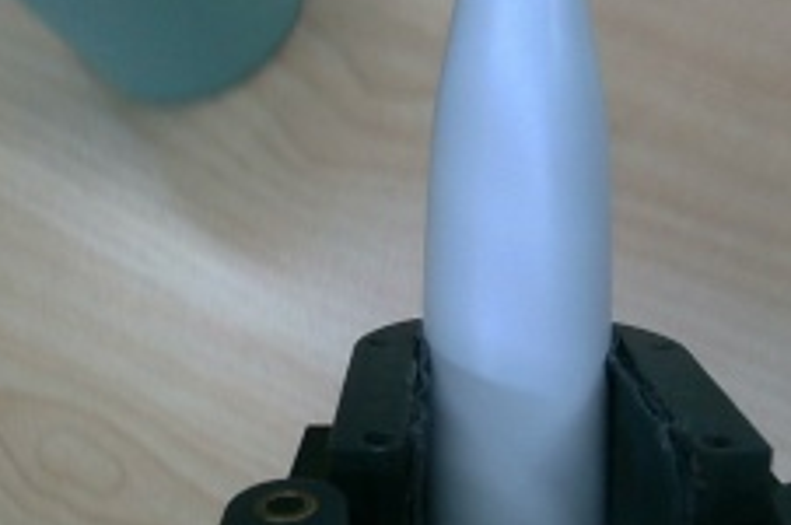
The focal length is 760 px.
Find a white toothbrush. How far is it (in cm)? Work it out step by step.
Location: (512, 246)
Opposite edges: (425, 336), (607, 336)
Size in pixels = 607 − 425 = 182 px
True size ≈ 2.2 cm
Depth = focal length × true size ÷ size in pixels = 760 × 2.2 ÷ 182 = 9.2 cm
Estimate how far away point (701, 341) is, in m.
0.17
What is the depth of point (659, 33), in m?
0.20
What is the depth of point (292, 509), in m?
0.07
